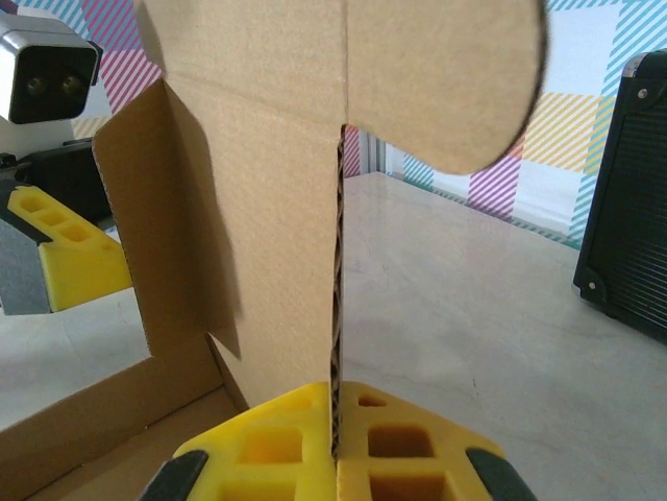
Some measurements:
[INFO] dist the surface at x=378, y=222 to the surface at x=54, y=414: 44.7 centimeters
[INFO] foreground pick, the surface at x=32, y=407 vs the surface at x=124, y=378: the surface at x=124, y=378
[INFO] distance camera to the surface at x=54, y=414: 22.9 centimeters
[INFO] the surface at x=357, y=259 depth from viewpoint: 49.5 centimeters
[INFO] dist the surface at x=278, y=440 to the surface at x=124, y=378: 21.3 centimeters
